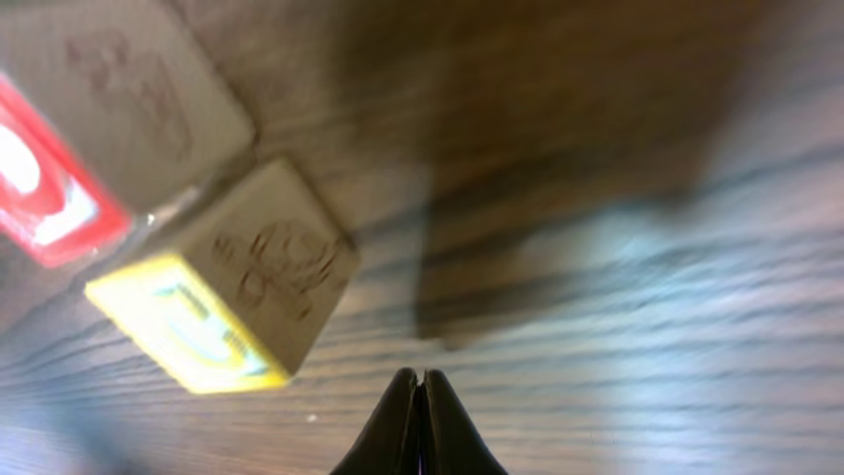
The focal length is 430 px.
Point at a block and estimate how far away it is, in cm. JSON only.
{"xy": [224, 298], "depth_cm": 6.9}
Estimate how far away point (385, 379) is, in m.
0.119
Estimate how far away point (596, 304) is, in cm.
8.3
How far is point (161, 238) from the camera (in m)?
0.077
